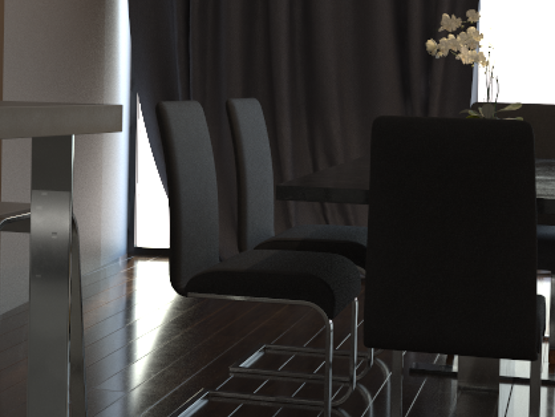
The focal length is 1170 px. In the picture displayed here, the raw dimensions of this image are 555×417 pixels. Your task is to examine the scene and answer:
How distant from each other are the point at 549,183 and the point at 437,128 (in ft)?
2.65

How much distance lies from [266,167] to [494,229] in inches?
69.8

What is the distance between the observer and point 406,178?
2.72 metres

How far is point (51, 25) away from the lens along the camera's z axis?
5.45m

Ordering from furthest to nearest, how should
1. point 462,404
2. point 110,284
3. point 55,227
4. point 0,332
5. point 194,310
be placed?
point 110,284 > point 194,310 > point 0,332 > point 462,404 > point 55,227

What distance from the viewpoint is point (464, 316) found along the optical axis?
275cm

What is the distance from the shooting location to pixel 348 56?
633 centimetres

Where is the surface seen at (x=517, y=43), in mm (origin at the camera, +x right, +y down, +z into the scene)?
(1300, -895, 6257)

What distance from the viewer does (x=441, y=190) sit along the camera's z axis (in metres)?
2.70

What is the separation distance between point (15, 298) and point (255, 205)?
152 centimetres

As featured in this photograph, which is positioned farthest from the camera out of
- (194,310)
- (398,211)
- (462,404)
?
(194,310)

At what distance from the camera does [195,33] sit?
6.34 m

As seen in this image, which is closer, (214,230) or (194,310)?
(214,230)

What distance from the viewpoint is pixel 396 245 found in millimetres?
2766

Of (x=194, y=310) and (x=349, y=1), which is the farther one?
(x=349, y=1)

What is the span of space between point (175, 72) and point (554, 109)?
8.22 feet

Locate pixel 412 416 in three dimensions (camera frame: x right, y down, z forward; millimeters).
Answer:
(420, 644, 3702)

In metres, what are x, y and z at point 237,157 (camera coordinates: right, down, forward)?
(-0.14, -0.18, 4.12)

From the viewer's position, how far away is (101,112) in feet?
5.54

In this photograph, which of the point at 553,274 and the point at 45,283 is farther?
the point at 553,274

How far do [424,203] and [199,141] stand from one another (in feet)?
3.71

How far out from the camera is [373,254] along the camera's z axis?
2.79 meters

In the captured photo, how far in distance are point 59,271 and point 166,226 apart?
5.06 m
